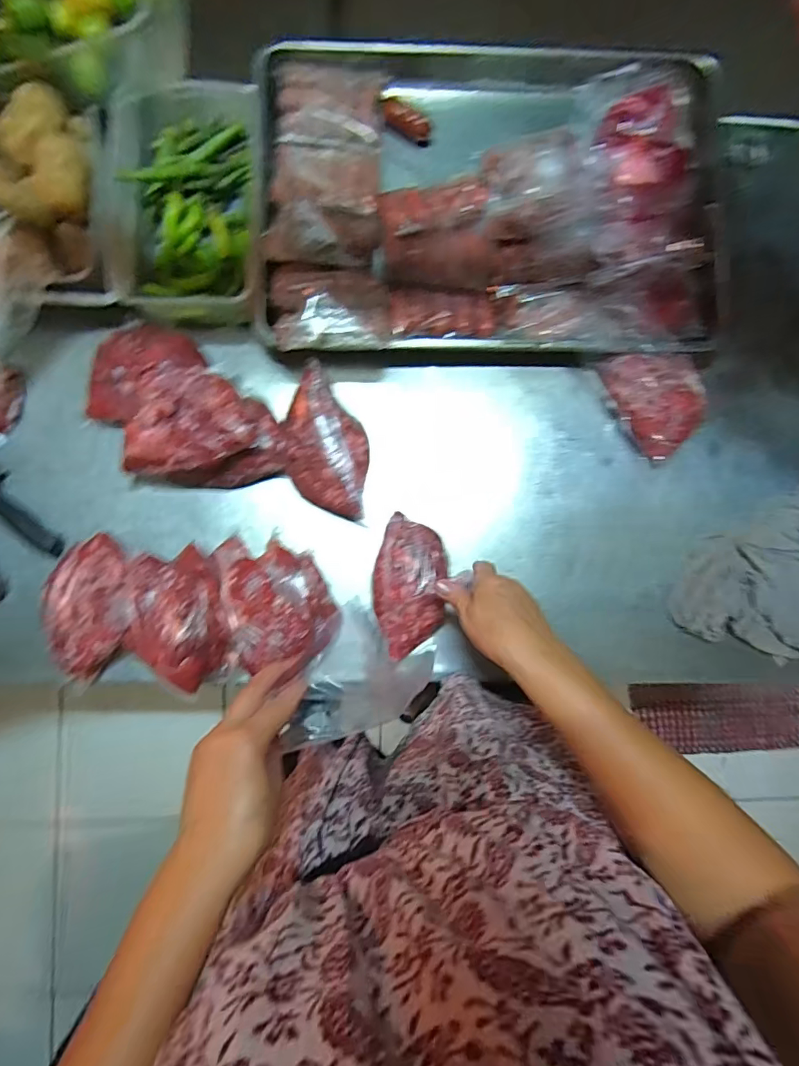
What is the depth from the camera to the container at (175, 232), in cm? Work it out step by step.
Edge pixels: (187, 79), (183, 323)
Actual size parallel to the image plane ≈ 28.8 cm
Size in the image = sqrt((187 - 183)^2 + (323 - 79)^2) = 244 px
Focal length ≈ 480 px
Distance from the camera = focal length * actual size / size in the image = 480 * 28.8 / 244 = 56.7 cm
